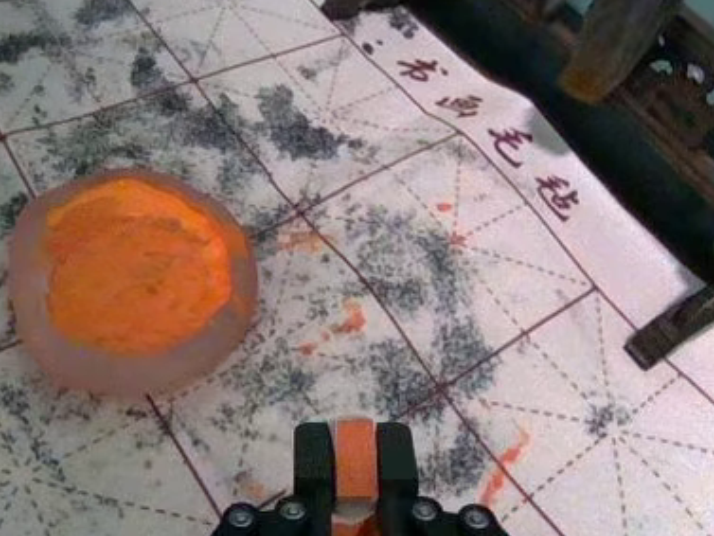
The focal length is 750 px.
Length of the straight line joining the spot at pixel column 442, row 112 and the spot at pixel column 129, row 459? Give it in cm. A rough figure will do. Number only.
23
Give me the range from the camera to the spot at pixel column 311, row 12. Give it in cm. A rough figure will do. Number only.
42
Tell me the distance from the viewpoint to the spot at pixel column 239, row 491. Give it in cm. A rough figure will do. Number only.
26
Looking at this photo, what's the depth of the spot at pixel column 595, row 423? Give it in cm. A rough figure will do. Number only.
31
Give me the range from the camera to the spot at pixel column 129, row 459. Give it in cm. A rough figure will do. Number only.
26
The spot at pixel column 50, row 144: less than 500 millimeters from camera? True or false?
true
